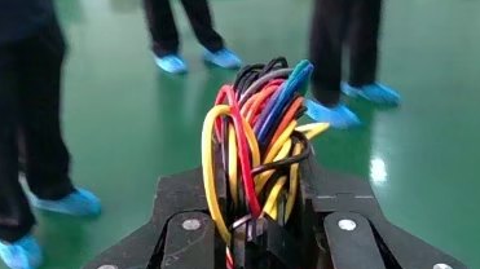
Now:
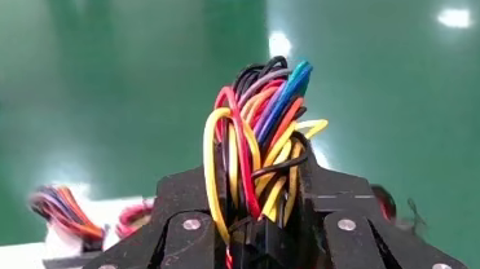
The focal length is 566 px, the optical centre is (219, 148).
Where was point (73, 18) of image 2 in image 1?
[183, 134]
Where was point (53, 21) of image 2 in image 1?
[165, 134]
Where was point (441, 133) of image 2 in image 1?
out of view
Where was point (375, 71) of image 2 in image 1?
out of view
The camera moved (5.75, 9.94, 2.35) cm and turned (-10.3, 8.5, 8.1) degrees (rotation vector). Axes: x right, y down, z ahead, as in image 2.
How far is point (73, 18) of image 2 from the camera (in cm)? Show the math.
Match in image 1: (183, 134)
Lens distortion: small
Corrected for the turn = (183, 134) rotated by (10.3, -8.5, -8.1) degrees = (87, 41)
Disparity in y = 41 − 18 = 23 px
Pixels from centre = 41 − 148 = -107 px
Depth = (focal length × move down − pixels from centre × move ahead) / disparity = (566 × 9.94 − (-107) × 2.35) / 23 = (5626.04 − (-251.45)) / 23 = 5877.49 / 23 = 255.5 cm
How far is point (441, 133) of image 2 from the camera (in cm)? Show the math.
Match in image 1: out of view, so can't triangulate
Depth by eye ≈ 177.5 cm
